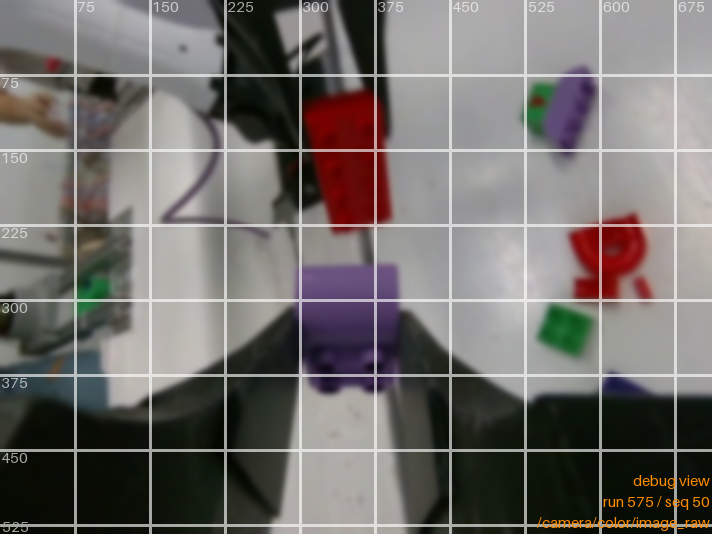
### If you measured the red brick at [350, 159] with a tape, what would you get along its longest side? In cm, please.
I'd guess 6.1 centimeters.

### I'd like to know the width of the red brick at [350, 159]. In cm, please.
I'd say 3.1 centimeters.

